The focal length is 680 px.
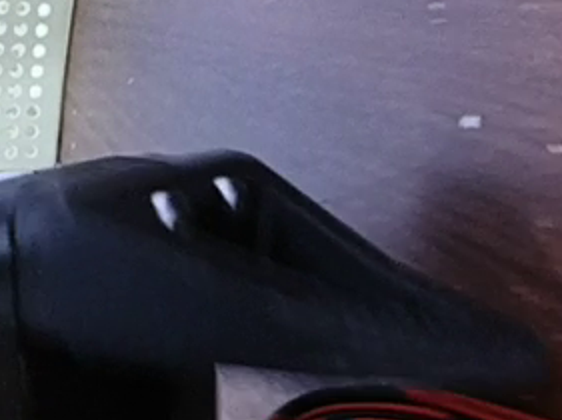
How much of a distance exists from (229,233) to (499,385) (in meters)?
0.058

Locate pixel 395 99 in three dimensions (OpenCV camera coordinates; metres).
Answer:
(0.024, -0.024, 0.145)

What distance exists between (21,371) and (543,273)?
0.283 feet

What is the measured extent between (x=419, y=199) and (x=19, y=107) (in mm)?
412

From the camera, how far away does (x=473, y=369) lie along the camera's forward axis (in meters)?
0.095

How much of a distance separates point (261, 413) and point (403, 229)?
0.293 feet

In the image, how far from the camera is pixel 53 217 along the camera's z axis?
9.3 cm

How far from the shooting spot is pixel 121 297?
0.306ft

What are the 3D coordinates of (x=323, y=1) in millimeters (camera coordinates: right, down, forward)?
(9, -55, 172)

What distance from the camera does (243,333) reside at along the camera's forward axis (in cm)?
9.4

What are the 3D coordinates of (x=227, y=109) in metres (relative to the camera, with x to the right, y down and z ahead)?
(-0.018, -0.033, 0.224)

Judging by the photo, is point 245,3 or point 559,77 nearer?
point 559,77

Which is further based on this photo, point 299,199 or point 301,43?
point 301,43

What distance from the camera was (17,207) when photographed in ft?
0.314

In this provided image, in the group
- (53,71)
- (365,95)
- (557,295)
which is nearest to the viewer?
(557,295)

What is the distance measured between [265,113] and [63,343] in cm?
11.6

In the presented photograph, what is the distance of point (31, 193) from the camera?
98 millimetres

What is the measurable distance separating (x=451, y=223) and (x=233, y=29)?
12.3 cm

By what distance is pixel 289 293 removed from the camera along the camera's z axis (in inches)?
3.73

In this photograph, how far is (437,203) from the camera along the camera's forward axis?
0.132 meters

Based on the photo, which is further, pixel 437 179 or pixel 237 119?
pixel 237 119

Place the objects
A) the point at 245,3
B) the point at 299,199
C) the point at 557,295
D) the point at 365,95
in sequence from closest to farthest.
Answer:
the point at 557,295, the point at 299,199, the point at 365,95, the point at 245,3

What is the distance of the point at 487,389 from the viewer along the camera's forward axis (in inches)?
3.73
